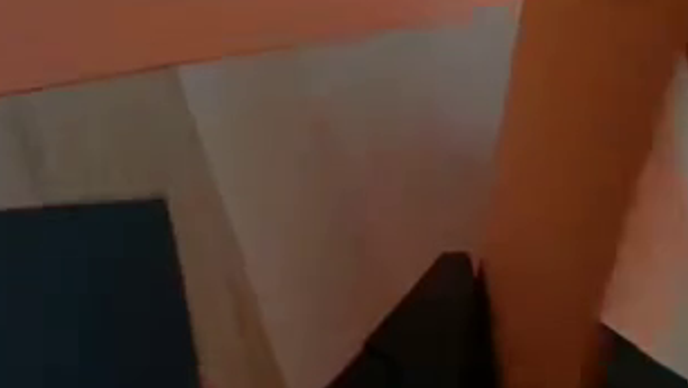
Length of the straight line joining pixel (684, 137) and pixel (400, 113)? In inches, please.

I get 6.3 inches.

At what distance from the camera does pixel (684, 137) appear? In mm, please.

Depth: 331 millimetres.

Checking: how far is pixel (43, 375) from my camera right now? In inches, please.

7.1 inches.

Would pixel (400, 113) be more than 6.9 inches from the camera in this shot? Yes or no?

Yes

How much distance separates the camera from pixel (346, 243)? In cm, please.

It's about 23.0 centimetres away.

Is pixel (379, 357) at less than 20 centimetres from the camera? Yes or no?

Yes

